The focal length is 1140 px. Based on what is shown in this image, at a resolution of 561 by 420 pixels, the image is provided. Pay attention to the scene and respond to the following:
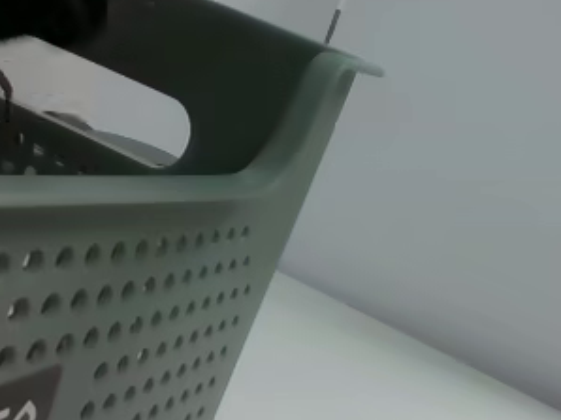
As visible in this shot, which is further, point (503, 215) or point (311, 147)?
point (503, 215)

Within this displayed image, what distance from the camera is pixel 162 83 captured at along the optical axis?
40.6 centimetres

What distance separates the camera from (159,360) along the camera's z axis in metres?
0.293

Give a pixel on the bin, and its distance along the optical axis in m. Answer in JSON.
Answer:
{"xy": [17, 328], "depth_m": 0.223}

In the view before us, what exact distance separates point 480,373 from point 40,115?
0.476 m

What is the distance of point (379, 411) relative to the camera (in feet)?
2.155

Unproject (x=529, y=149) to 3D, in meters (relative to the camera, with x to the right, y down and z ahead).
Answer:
(0.181, -0.044, 0.826)

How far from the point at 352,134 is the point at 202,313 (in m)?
0.576

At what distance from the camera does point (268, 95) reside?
38.7cm

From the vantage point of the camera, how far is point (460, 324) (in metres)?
0.848

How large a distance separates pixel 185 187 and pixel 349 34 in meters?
0.638

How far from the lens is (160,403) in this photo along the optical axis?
0.307 m

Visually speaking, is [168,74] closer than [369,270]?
Yes

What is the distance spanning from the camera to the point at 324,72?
30.3 cm

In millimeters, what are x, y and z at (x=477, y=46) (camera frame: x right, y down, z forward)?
(144, -120, 838)

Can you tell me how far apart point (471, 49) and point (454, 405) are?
27.2cm

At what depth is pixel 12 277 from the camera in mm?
214
